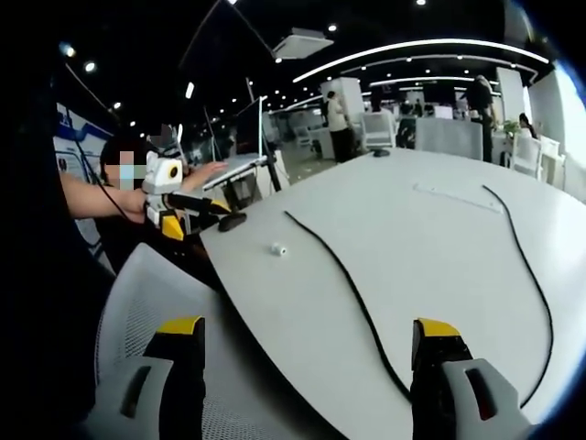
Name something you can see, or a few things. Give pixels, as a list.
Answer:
- mesh chair seat (174, 312)
- long black cable (352, 284)
- small white cable gland (276, 247)

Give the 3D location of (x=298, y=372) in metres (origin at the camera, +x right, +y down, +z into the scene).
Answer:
(-0.004, 0.172, 0.184)

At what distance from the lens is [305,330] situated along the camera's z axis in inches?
9.33

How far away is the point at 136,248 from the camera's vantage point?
0.811 feet

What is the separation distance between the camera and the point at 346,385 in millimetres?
157

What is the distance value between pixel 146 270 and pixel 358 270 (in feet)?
1.201

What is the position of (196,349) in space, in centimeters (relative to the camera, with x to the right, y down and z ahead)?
(-5.3, 6.1, 7.2)

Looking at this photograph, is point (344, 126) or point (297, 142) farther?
point (297, 142)

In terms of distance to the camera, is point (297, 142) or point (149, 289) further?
point (297, 142)

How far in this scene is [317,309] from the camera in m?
0.265

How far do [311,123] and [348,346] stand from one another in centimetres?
542.6

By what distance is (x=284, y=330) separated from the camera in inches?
9.59

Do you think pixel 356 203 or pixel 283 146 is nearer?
pixel 356 203

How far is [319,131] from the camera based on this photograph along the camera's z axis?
4.076 metres

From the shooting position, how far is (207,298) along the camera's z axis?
1.140 ft

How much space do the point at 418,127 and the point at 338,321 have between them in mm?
1196

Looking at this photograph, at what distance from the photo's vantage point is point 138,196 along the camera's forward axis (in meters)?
0.268

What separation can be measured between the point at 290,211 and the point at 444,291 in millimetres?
455
